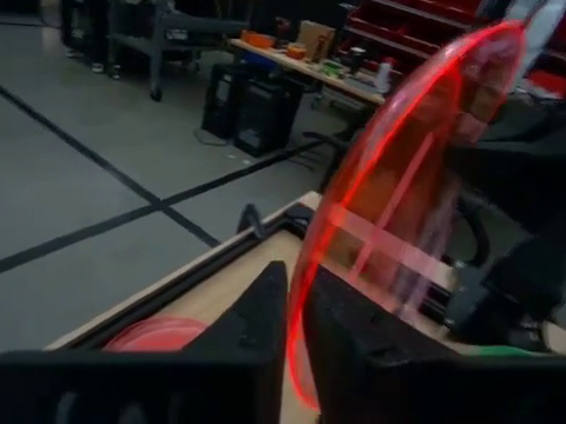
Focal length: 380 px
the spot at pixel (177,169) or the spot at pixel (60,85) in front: the spot at pixel (177,169)
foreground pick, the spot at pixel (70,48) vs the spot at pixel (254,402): the spot at pixel (254,402)
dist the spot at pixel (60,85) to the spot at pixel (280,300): 394.9 centimetres
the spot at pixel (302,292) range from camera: 9.5 centimetres
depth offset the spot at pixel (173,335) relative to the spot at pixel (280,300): 36.9 centimetres
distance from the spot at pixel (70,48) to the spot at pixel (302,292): 497.5 centimetres
